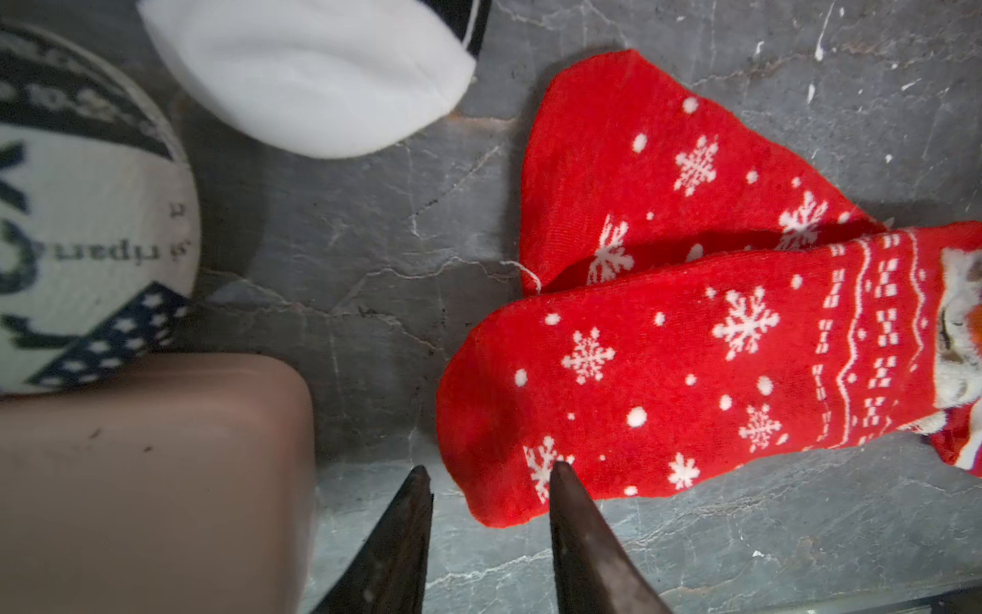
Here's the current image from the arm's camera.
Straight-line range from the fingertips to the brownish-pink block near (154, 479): 3 inches.
